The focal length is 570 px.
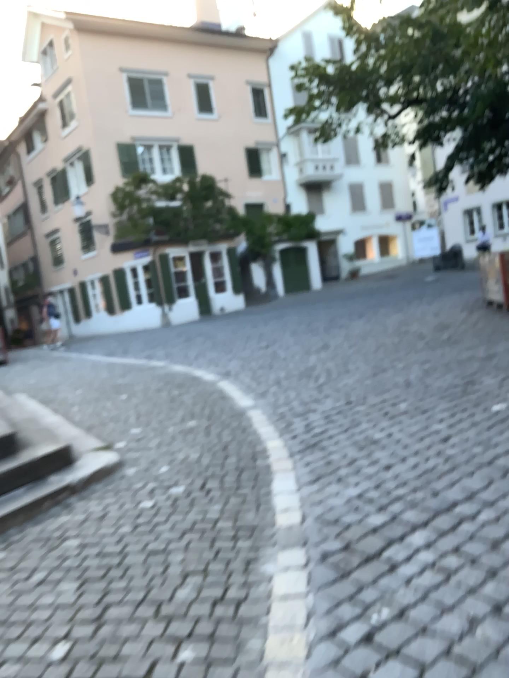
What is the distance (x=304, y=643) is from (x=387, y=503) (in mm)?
1158

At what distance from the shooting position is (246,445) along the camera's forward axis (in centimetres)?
437

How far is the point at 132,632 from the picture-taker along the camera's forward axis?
2.15 meters

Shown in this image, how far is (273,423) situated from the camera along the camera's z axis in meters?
4.89

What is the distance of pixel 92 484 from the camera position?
12.4 feet

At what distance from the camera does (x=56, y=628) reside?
223cm

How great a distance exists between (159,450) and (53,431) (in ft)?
2.80

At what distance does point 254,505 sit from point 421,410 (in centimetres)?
195

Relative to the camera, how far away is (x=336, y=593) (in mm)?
2246

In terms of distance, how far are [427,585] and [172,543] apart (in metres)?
1.25

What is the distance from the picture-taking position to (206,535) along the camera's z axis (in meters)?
2.90

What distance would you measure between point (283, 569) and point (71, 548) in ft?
3.72

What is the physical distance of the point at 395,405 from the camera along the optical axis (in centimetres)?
486

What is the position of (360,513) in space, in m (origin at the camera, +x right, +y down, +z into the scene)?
(0.55, 0.93, 2.92)

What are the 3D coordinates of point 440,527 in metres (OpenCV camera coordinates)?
(0.86, 0.90, 2.64)

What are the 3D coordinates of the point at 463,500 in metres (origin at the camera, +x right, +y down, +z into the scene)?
(1.06, 0.85, 2.87)

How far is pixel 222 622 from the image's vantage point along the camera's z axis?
2.15m
